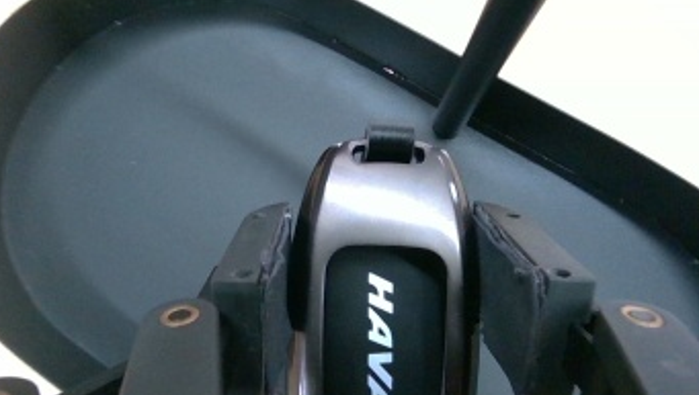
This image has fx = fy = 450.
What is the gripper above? Tray
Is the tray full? No, mostly empty
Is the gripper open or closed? Closed around an object
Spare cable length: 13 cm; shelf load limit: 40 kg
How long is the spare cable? The spare cable is 13 cm long.
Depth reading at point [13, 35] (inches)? about 6.2 inches
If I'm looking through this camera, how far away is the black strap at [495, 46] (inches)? about 4.5 inches
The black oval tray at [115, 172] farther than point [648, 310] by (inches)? about 4.2 inches
